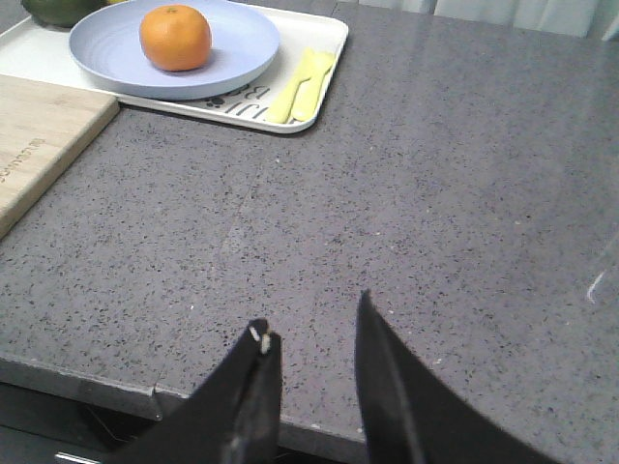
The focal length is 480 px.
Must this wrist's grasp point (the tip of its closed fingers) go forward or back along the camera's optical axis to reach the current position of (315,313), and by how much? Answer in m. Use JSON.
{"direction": "forward", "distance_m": 0.204}

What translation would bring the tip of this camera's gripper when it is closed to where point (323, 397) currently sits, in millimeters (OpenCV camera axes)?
(7, 72, 164)

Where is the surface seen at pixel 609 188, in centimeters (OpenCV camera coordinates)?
(27.4, -2.9, 43.4)

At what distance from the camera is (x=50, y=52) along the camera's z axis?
1.818 ft

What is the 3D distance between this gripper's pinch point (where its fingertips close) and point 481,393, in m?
0.213

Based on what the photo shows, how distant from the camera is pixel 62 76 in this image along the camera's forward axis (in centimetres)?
52.1

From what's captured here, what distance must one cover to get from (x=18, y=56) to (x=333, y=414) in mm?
526

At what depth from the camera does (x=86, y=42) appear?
53.9cm

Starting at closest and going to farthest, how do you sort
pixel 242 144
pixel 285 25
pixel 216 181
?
pixel 216 181 → pixel 242 144 → pixel 285 25

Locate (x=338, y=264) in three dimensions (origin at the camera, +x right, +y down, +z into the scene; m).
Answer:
(0.024, 0.032, 0.352)

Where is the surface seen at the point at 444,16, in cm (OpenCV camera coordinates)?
(19.9, -29.4, 69.2)

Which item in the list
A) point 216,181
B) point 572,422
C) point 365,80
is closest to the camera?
point 572,422

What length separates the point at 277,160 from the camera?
1.427ft

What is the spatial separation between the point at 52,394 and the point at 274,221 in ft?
0.624

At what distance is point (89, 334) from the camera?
304 millimetres

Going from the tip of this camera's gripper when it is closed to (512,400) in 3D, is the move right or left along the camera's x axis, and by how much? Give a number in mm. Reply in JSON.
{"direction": "right", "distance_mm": 120}

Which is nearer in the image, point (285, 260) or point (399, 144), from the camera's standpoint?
point (285, 260)

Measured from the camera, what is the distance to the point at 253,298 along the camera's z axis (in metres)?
0.327

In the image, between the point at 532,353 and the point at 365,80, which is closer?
the point at 532,353

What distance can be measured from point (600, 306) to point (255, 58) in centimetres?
42.7

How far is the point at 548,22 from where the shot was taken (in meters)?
0.671

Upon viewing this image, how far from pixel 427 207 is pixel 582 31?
461 mm

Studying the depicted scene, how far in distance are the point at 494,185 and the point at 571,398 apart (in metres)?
0.198

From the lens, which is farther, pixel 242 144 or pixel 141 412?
pixel 242 144

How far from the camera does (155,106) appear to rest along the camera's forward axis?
1.565ft

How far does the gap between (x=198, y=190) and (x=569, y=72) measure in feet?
1.583

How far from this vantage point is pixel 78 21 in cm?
59.6
